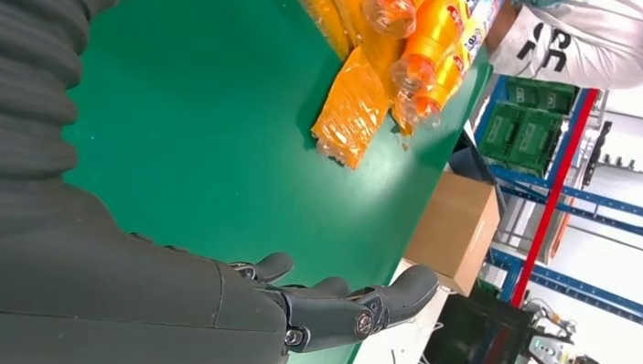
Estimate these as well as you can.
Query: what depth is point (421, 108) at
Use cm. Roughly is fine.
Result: about 55 centimetres
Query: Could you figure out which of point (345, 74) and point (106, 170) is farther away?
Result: point (345, 74)
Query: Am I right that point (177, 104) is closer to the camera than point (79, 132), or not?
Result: no
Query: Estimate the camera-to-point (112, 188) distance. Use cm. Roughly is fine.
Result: about 30 centimetres
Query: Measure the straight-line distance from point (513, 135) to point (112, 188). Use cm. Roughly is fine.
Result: about 231 centimetres
